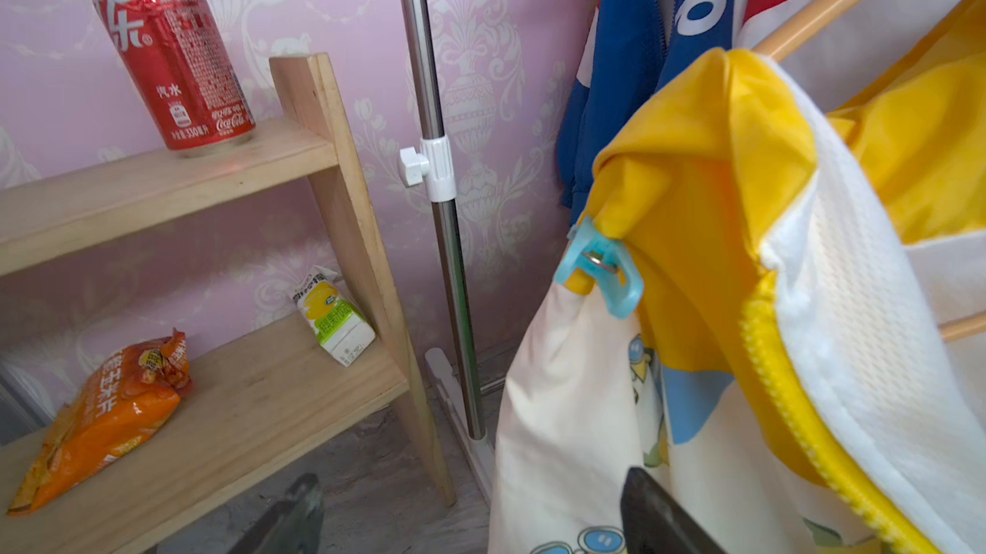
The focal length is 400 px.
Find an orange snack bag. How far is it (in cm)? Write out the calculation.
Location: (131, 394)
Edges: (74, 402), (125, 453)
Size in the image = √((125 − 74)² + (453 − 402)²) = 72 px
Actual size ≈ 6.6 cm
Distance from the camera = focal length × actual size ÷ size in the image = 400 × 6.6 ÷ 72 = 36.7 cm
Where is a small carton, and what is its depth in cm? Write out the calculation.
Location: (334, 318)
Edges: (312, 328), (351, 303)
Size in the image = √((351 − 312)² + (328 − 303)²) = 46 px
Actual size ≈ 4.5 cm
Distance from the camera = focal length × actual size ÷ size in the image = 400 × 4.5 ÷ 46 = 39.1 cm
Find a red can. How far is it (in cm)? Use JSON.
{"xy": [150, 2], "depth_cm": 25.4}
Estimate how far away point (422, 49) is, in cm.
29.9
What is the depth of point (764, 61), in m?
0.106
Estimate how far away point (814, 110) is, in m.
0.101
